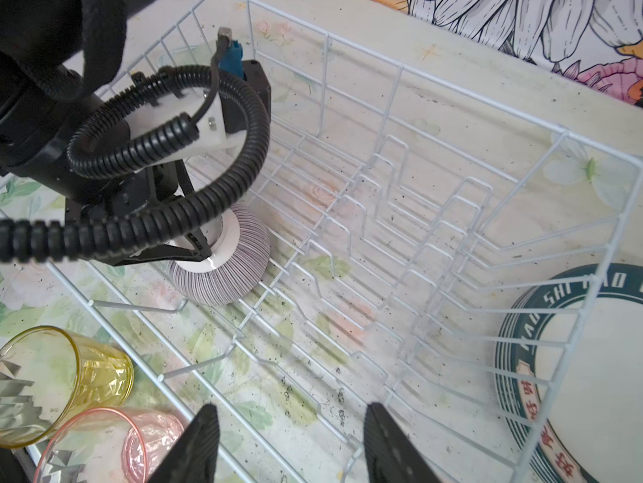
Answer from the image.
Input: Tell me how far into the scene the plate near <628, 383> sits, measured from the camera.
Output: Along the camera's viewing axis, the plate near <628, 383> is 25.1 cm out.
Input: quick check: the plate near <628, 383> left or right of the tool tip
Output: For alignment with the plate near <628, 383>, the direction of travel is right.
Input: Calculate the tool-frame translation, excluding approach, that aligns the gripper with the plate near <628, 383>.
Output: To center the plate near <628, 383> on the tool axis, the gripper moves 29.2 cm to the right and 11.9 cm down.
